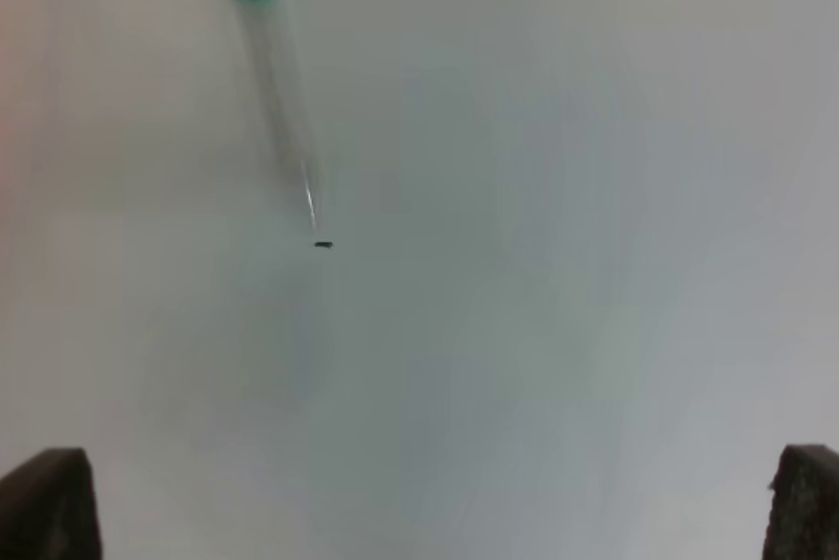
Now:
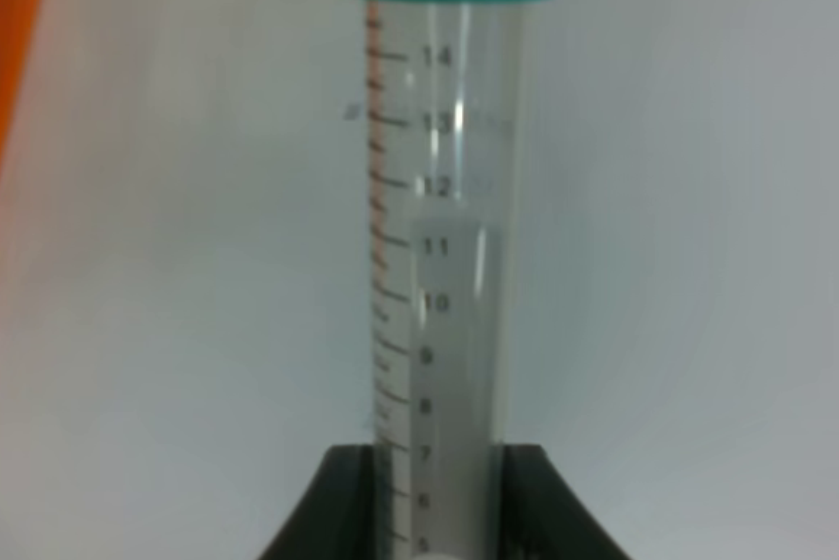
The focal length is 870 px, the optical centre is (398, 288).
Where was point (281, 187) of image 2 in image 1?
[214, 54]
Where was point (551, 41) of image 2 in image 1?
out of view
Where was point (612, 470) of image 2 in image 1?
[567, 234]
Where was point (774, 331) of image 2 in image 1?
[688, 75]
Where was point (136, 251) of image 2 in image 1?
[99, 138]
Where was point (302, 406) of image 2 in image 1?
[272, 241]
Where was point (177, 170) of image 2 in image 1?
[120, 61]
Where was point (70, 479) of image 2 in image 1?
[81, 348]
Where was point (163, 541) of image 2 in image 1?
[174, 385]
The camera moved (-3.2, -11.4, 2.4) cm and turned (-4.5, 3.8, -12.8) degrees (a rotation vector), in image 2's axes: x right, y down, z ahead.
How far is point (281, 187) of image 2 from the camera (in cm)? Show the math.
Same point in image 1: (214, 54)
Lens distortion: small
Without the rotation = (214, 54) rotated by (4.5, -3.8, 12.8) degrees = (214, -68)
Shift in y = -68 - 187 = -255 px
Pixels from centre = -68 - 288 = -356 px
Depth = (focal length * move down - pixels from centre * move ahead) / shift = (870 * (-11.4) - (-356) * 2.4) / (-255) = (-9918 - (-854.4)) / (-255) = -9063.6 / (-255) = 35.5 cm
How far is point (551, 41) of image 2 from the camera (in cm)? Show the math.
Same point in image 1: out of view, so can't triangulate
Depth by eye ≈ 36.6 cm
